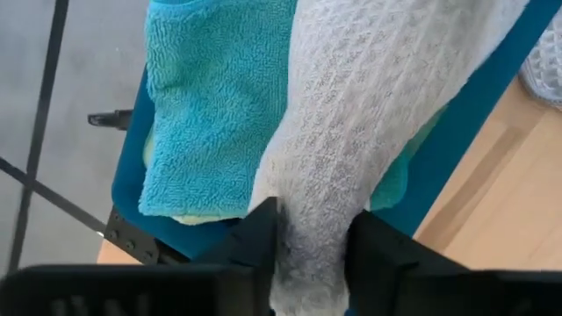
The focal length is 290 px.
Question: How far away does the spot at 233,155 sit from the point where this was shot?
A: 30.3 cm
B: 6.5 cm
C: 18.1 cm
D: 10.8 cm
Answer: C: 18.1 cm

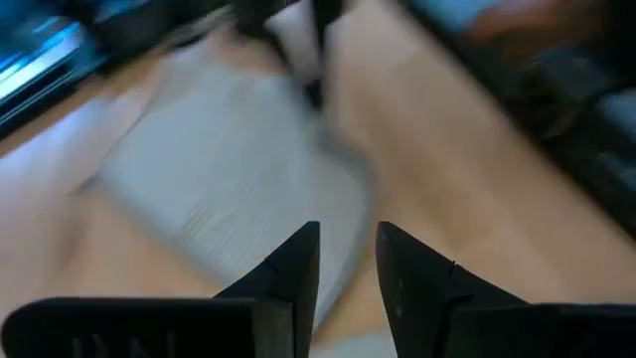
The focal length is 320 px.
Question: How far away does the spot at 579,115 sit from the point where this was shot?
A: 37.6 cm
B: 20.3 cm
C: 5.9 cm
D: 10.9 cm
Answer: B: 20.3 cm

